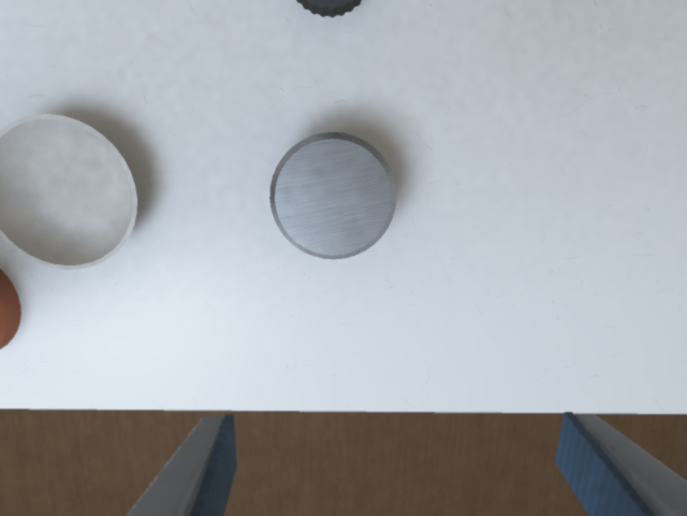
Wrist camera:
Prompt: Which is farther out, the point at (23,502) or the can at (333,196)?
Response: the point at (23,502)

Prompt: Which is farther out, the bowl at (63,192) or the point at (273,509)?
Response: the point at (273,509)

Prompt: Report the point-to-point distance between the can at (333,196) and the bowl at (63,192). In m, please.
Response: 0.196 metres

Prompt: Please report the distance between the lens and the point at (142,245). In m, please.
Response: 0.352 metres

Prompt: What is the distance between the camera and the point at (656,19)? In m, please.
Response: 0.315 metres

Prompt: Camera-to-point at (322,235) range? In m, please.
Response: 0.316 metres

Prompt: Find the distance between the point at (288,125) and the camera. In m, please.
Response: 0.330 metres

